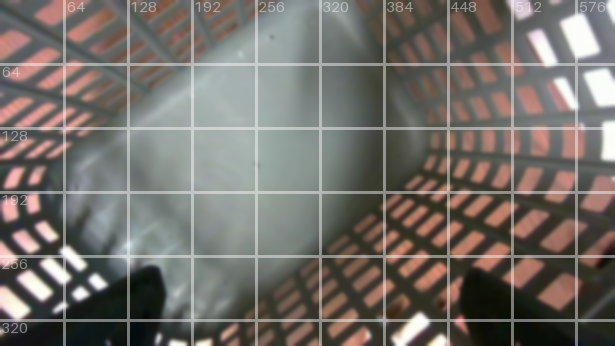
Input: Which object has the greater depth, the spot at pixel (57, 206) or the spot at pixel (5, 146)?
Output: spot at pixel (57, 206)
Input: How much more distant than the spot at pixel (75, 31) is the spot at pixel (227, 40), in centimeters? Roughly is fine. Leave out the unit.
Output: 12
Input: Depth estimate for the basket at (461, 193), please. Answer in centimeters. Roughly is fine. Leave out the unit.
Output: 27
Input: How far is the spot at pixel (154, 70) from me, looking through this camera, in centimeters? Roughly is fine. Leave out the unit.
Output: 26
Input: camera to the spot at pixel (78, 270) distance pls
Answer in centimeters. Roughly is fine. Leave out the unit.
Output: 27
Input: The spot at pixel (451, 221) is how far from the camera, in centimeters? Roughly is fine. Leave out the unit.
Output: 25
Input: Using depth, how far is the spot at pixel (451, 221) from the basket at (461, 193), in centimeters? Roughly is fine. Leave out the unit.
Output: 3
